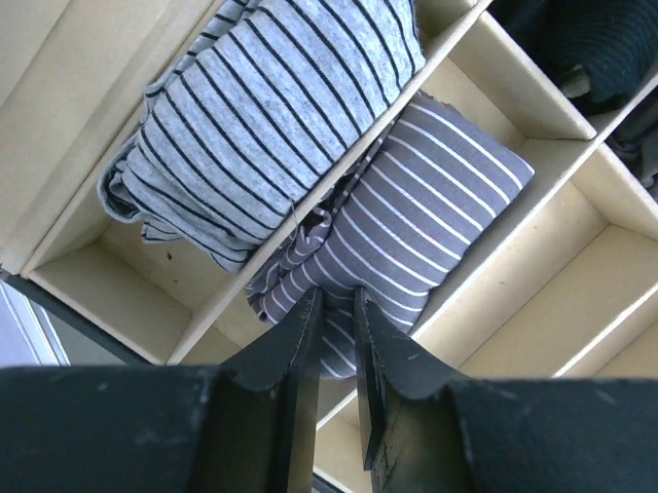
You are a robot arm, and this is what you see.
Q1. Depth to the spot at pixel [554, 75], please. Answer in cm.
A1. Roughly 12.7 cm from the viewpoint.

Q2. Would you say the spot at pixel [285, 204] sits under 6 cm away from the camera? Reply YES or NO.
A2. NO

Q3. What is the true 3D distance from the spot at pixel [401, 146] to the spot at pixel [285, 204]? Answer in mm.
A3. Just about 43 mm.

